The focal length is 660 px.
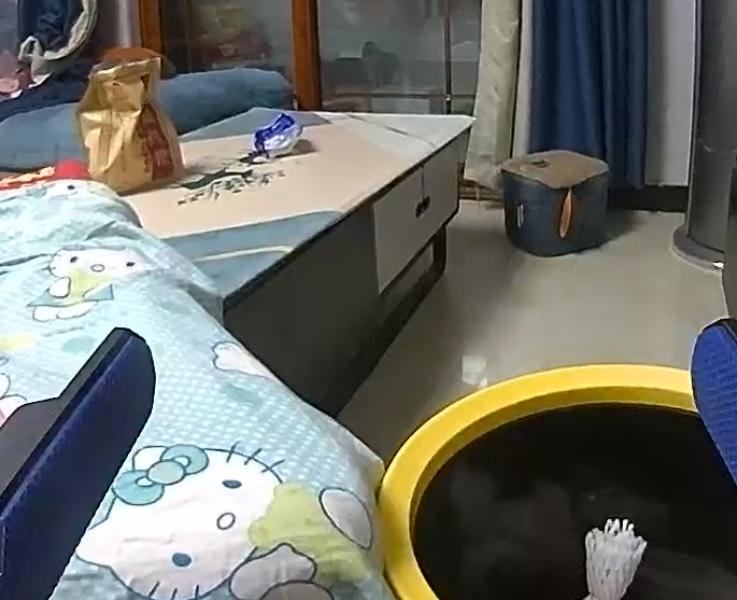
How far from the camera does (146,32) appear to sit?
2.77 m

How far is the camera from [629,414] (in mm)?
434

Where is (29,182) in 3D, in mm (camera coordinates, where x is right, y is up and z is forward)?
(-426, 127, 744)

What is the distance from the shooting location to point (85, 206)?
0.60 m

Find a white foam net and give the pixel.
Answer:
[611, 560]

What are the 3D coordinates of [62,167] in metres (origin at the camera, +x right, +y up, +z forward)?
(-0.413, 0.160, 0.812)

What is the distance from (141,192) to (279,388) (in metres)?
0.96

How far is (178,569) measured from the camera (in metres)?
0.25

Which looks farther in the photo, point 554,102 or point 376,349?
point 554,102

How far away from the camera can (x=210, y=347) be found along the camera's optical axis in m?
0.41

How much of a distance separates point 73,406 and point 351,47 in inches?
106.01

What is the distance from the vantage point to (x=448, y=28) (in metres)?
2.38

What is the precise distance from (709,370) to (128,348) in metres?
0.10

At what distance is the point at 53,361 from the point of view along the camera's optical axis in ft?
1.27

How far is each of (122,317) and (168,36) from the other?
9.331 feet

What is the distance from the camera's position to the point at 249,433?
321 millimetres

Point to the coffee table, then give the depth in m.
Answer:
[329, 182], 1.233 m

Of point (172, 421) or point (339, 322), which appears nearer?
point (172, 421)

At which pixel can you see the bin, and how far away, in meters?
(415, 560), 0.313 meters

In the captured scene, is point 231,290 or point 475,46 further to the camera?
point 475,46

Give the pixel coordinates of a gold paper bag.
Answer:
(127, 131)
